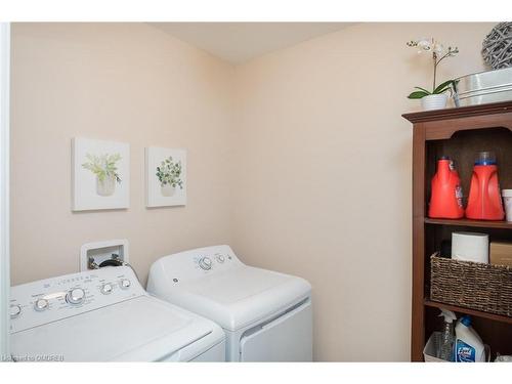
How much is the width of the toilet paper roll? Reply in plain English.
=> Looks like 0.14 metres.
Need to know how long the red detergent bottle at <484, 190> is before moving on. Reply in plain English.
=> It's 0.26 metres long.
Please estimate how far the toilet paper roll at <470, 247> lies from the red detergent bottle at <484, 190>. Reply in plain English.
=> 0.22 metres or so.
